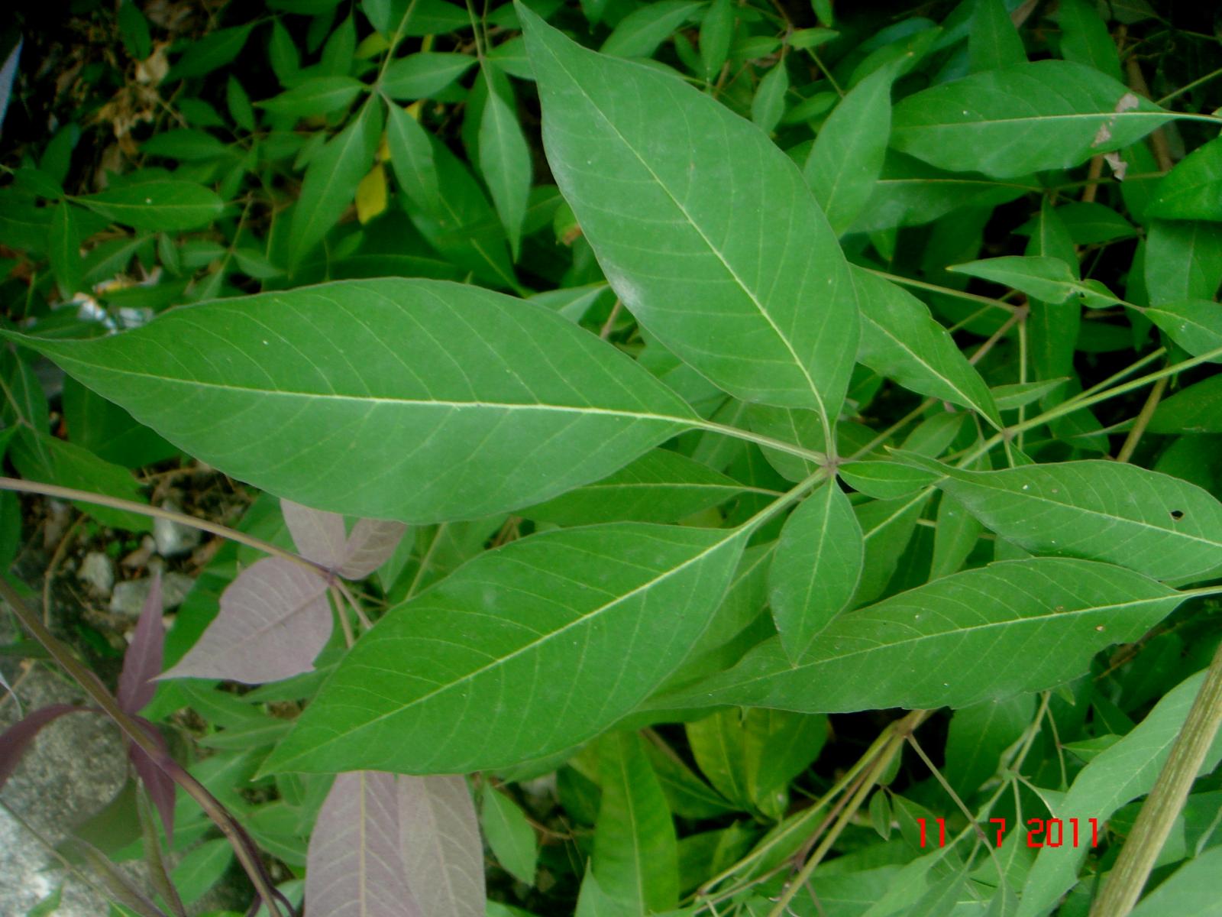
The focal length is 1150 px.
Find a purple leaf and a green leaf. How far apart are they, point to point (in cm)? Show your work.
Purple leaf: pixel (263, 626), depth ~ 17.5 cm
Green leaf: pixel (958, 627), depth ~ 16.8 cm
Offset across the image ~ 10.3 cm
Depth offset = 17.5 - 16.8 = 0.7 cm
Distance = sqrt(offset across the image**2 + depth offset**2) = sqrt(10.3**2 + 0.7**2) = 10.3 cm
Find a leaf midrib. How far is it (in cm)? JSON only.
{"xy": [405, 400], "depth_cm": 14.1}
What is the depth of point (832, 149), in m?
0.194
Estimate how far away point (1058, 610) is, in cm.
16.9
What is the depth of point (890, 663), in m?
0.168
